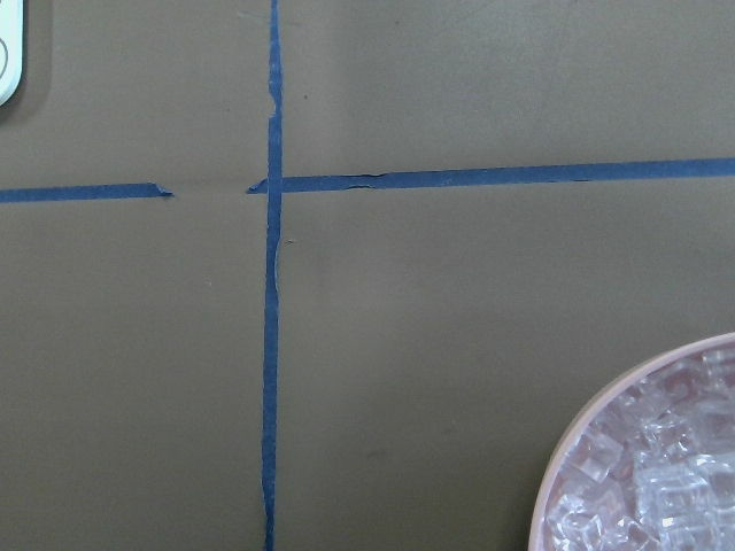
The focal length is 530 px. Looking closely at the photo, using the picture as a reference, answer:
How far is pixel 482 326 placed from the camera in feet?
1.054

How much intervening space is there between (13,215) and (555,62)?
1.277 feet

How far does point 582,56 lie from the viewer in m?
0.317

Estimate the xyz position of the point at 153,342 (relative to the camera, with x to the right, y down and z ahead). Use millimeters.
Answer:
(-147, 47, 363)

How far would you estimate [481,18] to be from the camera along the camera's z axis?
1.080 ft

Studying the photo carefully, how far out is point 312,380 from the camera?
0.340 meters

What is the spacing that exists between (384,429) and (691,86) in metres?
0.272

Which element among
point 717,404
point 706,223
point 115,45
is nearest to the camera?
point 717,404

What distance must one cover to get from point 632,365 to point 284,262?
21.9cm

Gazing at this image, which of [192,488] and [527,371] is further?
[192,488]

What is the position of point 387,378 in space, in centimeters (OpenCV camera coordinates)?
(1.2, 6.5, 33.1)

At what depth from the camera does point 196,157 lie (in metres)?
0.362

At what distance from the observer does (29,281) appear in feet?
1.260

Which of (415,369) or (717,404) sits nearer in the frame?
(717,404)

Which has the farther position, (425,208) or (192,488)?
(192,488)

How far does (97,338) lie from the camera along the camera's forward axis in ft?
1.219

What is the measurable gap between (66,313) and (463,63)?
32.0 cm

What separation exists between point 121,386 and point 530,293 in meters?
0.280

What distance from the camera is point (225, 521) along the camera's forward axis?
34.7 centimetres

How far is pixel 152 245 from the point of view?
36.6 centimetres

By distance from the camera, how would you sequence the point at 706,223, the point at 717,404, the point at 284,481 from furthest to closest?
the point at 284,481 > the point at 706,223 > the point at 717,404

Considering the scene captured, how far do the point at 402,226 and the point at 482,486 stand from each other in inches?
6.46

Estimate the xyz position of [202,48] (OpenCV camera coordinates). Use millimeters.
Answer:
(-114, -155, 365)
